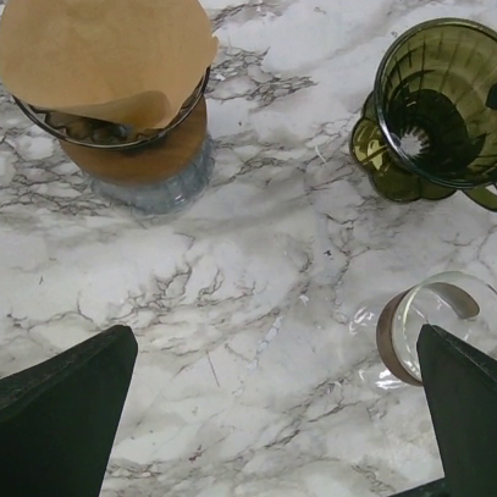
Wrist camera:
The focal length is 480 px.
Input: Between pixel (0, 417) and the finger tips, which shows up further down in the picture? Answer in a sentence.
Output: In the picture, pixel (0, 417) appears further down.
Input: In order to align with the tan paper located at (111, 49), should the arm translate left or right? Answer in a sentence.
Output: To center on the tan paper located at (111, 49), the arm must translate left.
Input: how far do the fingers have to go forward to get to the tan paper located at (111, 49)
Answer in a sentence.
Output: In the gripper's forward direction, the gap from the tips to the tan paper located at (111, 49) measures 0.203m.
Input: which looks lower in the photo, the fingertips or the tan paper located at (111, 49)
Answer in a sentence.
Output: In the photo, the fingertips appear lower than the tan paper located at (111, 49).
